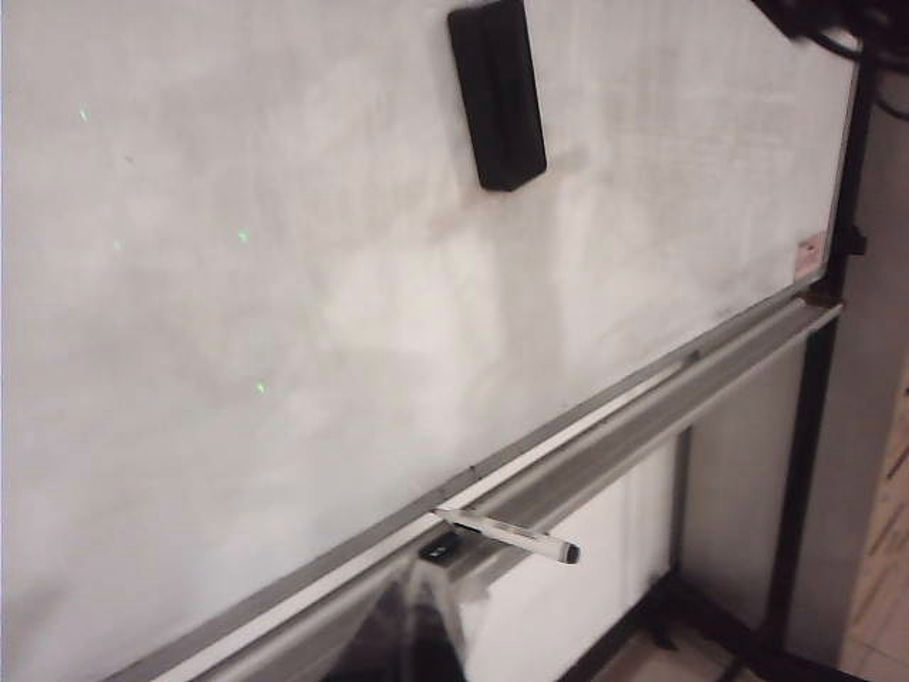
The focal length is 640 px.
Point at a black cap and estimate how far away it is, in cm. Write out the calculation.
Pixel: (445, 547)
Endpoints: (425, 560), (459, 539)
Apparent size = √((459 - 425)² + (560 - 539)²) = 40 px
True size ≈ 3.3 cm
Depth = focal length · true size / apparent size = 640 · 3.3 / 40 = 52.8 cm
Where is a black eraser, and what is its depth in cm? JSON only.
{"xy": [497, 93], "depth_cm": 44.6}
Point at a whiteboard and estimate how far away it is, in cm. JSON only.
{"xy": [284, 284], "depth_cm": 39.5}
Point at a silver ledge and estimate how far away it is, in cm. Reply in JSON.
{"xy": [669, 414], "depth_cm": 70.9}
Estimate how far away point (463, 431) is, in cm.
55.2
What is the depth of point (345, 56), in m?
0.381
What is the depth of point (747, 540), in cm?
145.7
